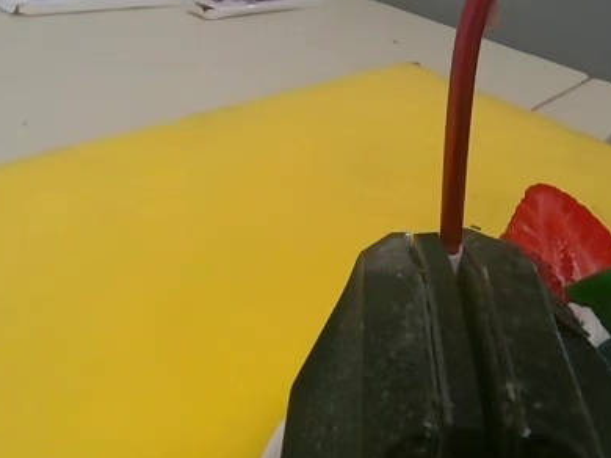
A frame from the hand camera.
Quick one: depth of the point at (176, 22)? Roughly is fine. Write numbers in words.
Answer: Fifty-six centimetres.
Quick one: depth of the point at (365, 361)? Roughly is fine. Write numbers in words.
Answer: Six centimetres.
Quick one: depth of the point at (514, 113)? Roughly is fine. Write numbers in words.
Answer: Forty-four centimetres.
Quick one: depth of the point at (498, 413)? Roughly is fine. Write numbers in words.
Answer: Six centimetres.
